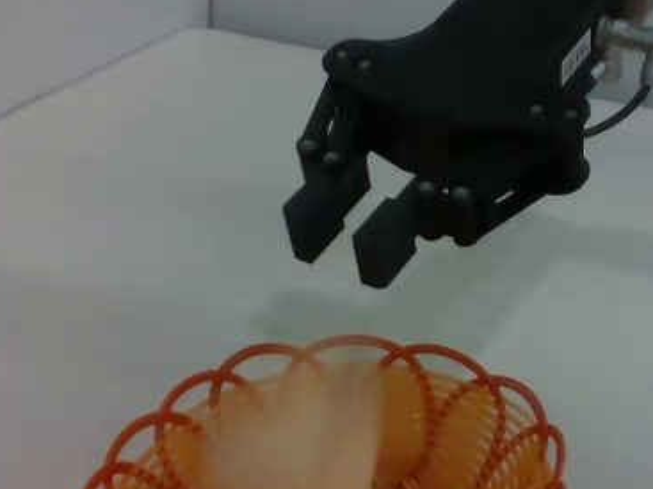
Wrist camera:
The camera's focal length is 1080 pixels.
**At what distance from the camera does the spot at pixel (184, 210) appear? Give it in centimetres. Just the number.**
60.4

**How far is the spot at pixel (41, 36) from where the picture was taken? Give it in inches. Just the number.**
27.2

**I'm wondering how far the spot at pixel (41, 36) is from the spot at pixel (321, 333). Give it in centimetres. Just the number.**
30.6

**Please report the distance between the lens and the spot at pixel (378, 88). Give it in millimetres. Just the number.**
353

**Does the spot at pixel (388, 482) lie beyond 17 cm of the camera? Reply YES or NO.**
YES

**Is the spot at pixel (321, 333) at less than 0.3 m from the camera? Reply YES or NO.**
NO

